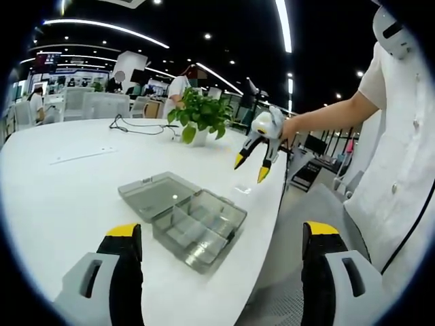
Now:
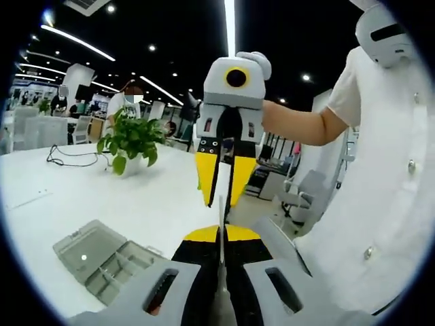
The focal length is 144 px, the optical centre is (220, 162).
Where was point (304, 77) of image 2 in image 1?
[358, 73]
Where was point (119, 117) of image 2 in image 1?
[189, 94]
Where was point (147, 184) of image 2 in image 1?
[213, 155]
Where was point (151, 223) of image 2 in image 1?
[220, 183]
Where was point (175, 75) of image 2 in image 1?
[232, 62]
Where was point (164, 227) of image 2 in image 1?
[231, 188]
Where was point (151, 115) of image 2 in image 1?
hidden
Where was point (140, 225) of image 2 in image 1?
[209, 183]
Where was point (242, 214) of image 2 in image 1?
[289, 205]
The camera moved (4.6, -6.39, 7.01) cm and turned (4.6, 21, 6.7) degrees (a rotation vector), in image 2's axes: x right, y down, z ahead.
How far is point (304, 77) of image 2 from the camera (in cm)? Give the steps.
Match in image 1: (358, 73)
Lens distortion: too large to triangulate
Depth ~ 235.2 cm
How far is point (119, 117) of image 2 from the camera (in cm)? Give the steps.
Match in image 1: (189, 94)
Lens distortion: too large to triangulate
Depth ~ 55.2 cm
